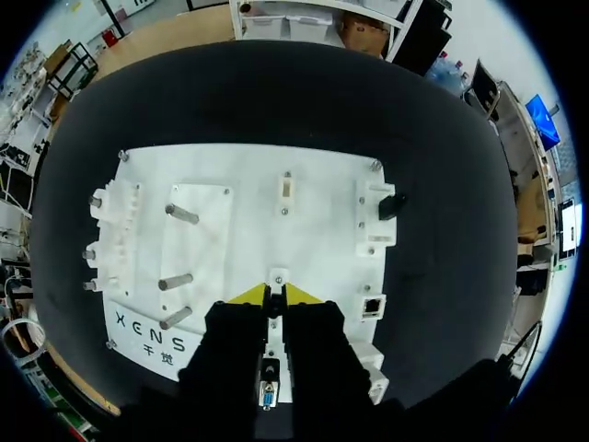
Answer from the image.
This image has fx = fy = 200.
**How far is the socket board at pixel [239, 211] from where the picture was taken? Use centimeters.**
Its depth is about 16.2 cm.

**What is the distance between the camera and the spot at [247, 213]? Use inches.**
The spot at [247, 213] sits about 6.4 in away.

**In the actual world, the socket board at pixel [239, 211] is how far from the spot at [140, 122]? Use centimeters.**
Just about 19.8 cm.

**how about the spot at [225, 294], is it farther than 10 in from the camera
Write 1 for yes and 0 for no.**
0

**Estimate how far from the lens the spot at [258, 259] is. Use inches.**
I'd say 6.1 in.

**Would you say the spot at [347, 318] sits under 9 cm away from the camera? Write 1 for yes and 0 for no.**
0

